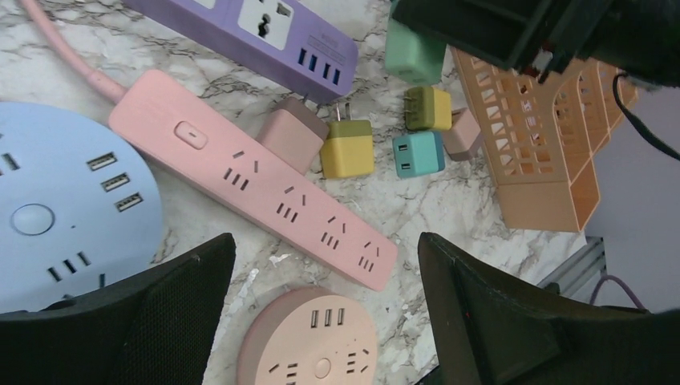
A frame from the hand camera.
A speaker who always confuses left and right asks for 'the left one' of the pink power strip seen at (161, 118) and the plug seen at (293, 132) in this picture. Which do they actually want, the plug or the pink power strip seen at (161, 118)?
The plug
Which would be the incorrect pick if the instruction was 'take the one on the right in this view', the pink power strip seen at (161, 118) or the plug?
The pink power strip
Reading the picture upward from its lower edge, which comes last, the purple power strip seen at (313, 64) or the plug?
The purple power strip
